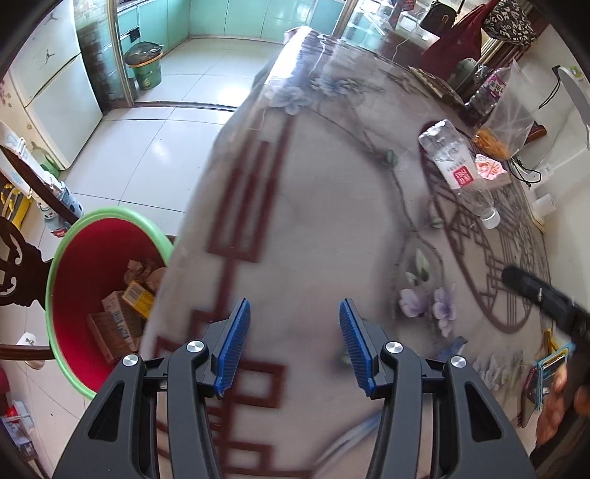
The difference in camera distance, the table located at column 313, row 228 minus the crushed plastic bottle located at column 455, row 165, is -34mm.
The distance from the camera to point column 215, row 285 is 157mm.
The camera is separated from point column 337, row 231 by 194mm.
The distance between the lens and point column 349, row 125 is 247mm.
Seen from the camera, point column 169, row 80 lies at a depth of 1179mm.
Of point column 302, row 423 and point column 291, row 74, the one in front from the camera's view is point column 302, row 423.
